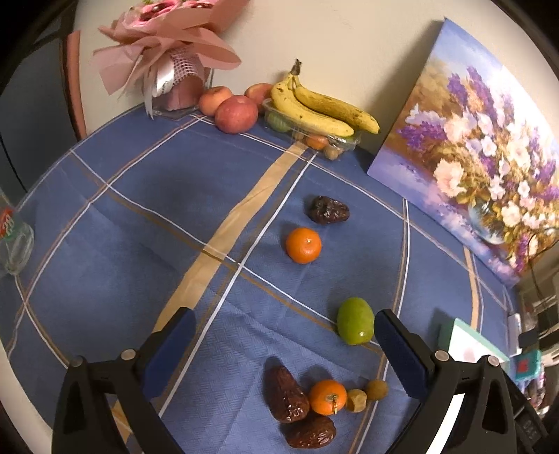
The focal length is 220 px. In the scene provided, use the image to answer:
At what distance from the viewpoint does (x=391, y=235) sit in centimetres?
29.7

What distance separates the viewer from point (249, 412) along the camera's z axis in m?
0.15

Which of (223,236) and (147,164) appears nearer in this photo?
(223,236)

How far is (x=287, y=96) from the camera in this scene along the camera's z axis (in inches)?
12.33

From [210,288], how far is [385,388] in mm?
207

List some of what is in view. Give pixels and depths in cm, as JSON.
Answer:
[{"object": "green fruit", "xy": [355, 321], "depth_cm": 18.7}, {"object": "blue cloth", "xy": [146, 217], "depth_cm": 21.7}]

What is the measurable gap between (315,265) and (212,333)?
0.434 feet

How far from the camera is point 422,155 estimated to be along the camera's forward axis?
30.4 centimetres

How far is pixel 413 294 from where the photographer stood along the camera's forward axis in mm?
254

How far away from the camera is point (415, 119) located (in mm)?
271

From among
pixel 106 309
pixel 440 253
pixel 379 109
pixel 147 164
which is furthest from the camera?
pixel 379 109

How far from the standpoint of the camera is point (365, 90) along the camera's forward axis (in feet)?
1.04

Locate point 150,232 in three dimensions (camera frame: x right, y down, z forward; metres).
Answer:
(-0.148, -0.014, 0.209)

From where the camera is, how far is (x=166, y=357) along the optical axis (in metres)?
0.07

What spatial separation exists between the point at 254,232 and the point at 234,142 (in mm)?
182

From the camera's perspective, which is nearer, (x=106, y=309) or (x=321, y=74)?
(x=106, y=309)

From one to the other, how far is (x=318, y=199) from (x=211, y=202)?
0.13 metres

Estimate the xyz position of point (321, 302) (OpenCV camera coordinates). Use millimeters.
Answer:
(41, 61, 219)
